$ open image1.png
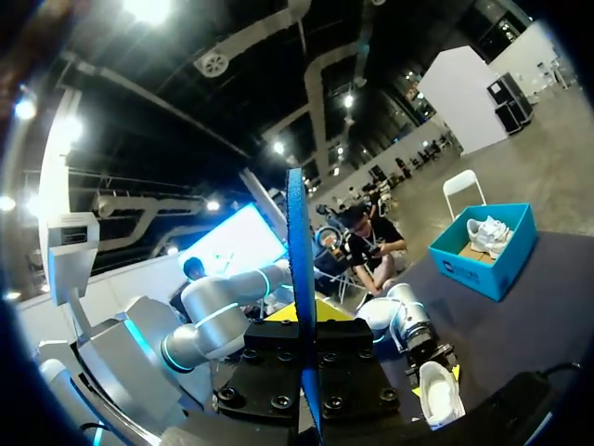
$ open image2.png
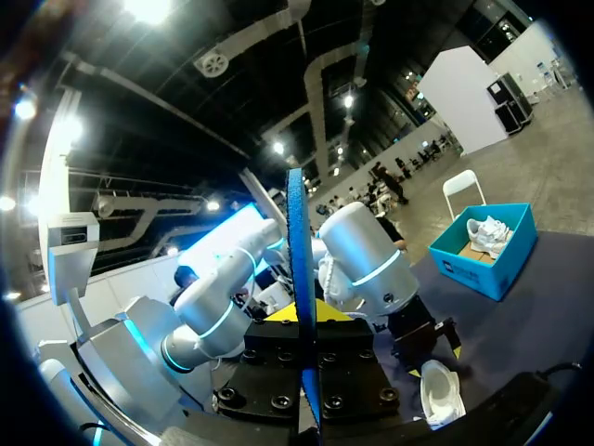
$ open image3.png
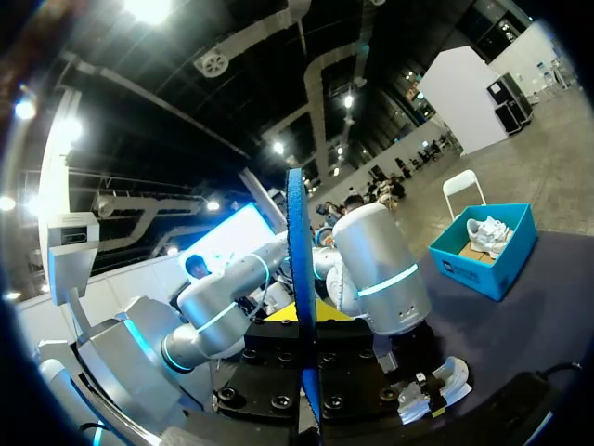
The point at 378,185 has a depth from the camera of 6.60 meters.
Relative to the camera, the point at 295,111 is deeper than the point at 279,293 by 1.18 meters.
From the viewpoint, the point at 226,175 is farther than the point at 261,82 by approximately 2.15 meters.
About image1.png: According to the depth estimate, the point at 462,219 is 0.67 meters from the camera.
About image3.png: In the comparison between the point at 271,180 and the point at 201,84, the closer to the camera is the point at 201,84.
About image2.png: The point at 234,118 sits 4.21 meters from the camera.
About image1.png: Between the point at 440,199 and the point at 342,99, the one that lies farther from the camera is the point at 342,99.
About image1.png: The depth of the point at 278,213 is 5.83 meters.
